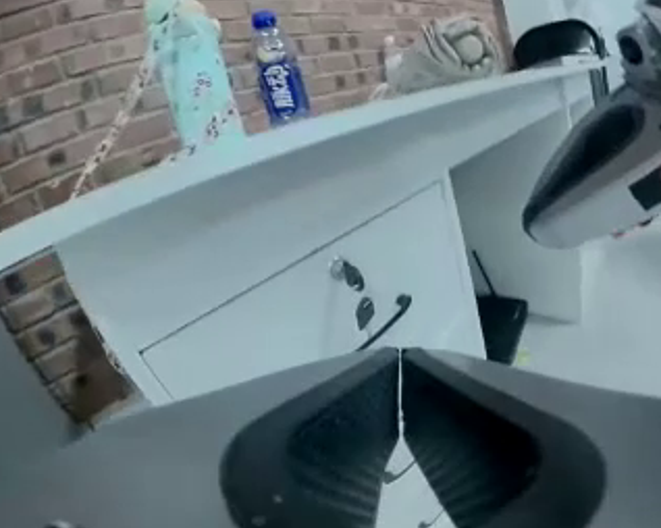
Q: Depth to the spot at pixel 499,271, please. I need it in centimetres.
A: roughly 93.6 cm
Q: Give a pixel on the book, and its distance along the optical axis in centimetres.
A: book not visible
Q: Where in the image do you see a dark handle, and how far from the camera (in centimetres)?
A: 395,317, 30.2 cm
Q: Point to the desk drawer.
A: 269,314
